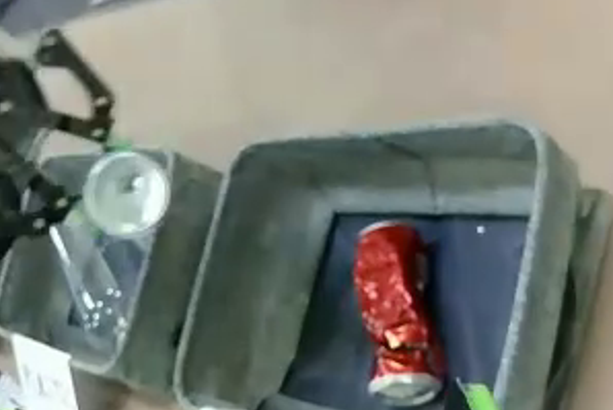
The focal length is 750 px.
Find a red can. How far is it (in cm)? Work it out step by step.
Location: (393, 312)
Endpoints: (383, 221), (410, 404)
Span in the image = sqrt((410 - 383)^2 + (404 - 221)^2) = 185 px
Real span: about 13.2 cm
Distance = focal length * real span / span in the image = 750 * 13.2 / 185 = 53.5 cm
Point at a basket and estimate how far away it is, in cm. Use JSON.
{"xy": [268, 256], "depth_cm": 62.9}
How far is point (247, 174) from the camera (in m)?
0.60
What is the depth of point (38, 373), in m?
0.82
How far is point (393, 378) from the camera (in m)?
0.49
